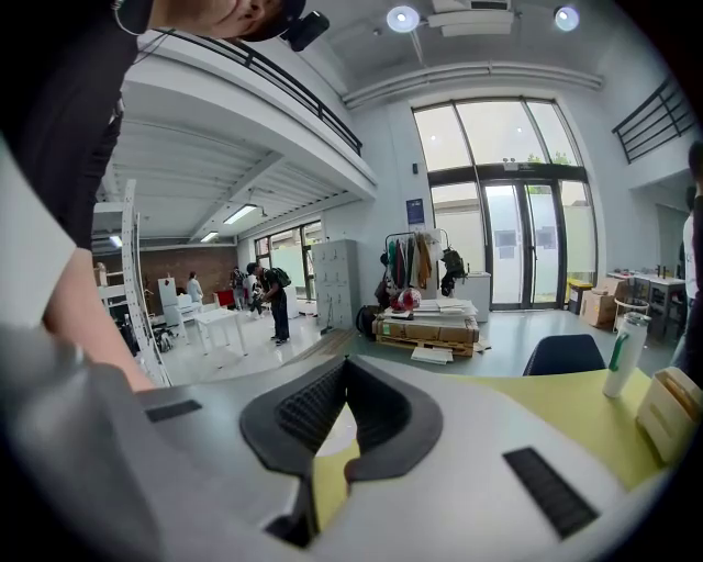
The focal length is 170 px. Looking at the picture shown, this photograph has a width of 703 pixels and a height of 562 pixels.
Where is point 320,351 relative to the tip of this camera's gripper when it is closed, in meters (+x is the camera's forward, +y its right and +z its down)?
(2.215, -0.441, 1.061)

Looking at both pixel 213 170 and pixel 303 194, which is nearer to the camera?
pixel 213 170

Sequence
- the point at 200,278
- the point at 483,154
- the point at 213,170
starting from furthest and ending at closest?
the point at 200,278 > the point at 483,154 > the point at 213,170

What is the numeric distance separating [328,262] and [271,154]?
7.001 ft

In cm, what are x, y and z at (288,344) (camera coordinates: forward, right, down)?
(279.6, -112.9, 122.5)

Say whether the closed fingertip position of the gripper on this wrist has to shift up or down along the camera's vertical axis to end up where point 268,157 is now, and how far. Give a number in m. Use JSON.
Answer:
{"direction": "up", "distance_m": 1.545}

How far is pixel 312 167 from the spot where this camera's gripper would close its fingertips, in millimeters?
2297

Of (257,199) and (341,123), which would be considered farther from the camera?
(257,199)

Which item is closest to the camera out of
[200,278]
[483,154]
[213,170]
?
[213,170]

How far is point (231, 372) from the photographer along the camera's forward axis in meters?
1.905

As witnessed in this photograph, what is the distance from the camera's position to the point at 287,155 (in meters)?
1.512

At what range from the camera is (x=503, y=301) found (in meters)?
2.424

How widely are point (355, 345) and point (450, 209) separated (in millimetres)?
2946

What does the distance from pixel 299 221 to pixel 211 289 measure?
3.929 meters

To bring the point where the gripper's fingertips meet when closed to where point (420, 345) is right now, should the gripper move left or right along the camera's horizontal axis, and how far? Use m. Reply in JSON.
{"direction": "right", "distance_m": 0.844}

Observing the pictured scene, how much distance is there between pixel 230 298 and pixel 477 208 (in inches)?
298.61

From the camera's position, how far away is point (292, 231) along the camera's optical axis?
470.3 cm

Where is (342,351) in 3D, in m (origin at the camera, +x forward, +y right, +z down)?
(2.116, -0.110, 1.009)

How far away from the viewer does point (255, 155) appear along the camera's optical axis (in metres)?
1.710

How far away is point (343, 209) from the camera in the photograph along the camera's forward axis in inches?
138.57

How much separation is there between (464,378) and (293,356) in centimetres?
247.3

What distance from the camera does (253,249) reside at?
5175 millimetres

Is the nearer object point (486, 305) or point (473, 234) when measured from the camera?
point (486, 305)

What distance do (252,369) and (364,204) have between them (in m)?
3.542

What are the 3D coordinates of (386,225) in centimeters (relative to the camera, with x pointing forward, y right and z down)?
(309.9, 69.3, -100.0)

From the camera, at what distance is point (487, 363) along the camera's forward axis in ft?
4.373

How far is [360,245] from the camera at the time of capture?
3421 mm
